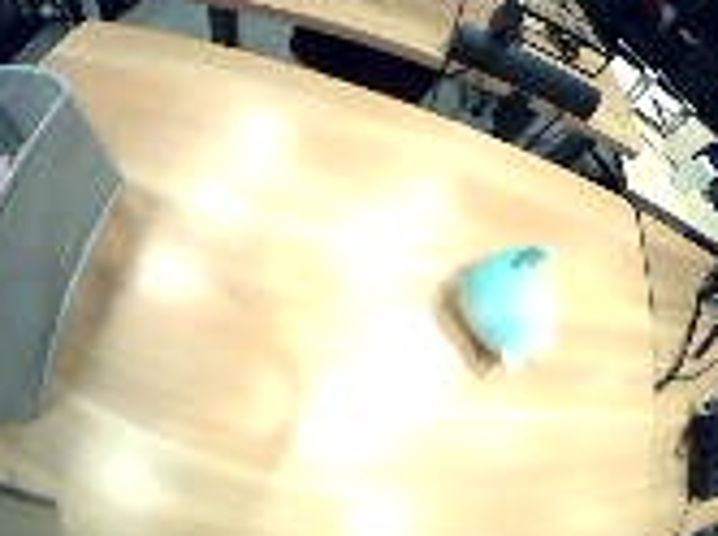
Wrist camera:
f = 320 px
distance from camera to the point at (508, 343)?
Answer:
32 cm
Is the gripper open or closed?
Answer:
The gripper's fingers can't be clearly seen in this photo, so I can't tell.
does the point at (266, 75) sit closer to the lens than the point at (218, 434) does
(Y/N)
Answer:
N
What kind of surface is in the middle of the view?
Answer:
A light wooden tabletop
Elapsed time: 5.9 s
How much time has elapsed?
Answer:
The elapsed time is 5.9 seconds.
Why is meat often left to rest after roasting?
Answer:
Resting lets the juices settle, so less of them run out when the meat is cut.
Measure the straight-line distance from the light blue soft toy at (512, 304) to the wooden table at (326, 378).
Answer:
21 cm
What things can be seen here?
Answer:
A grey bin, a rounded light blue object, a pale table, and dark equipment and cables in the background
